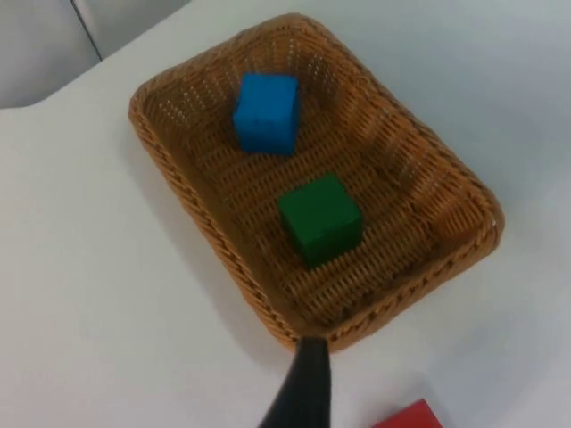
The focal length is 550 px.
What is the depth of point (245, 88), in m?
0.479
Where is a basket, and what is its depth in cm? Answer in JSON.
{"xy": [434, 220], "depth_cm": 45.6}
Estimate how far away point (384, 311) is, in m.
0.376
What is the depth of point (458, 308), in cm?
44.0
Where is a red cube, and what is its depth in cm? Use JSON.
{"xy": [417, 415], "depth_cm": 35.9}
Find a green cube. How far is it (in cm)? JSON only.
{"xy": [322, 218], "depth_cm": 41.5}
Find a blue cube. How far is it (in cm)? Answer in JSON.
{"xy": [266, 113], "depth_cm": 46.6}
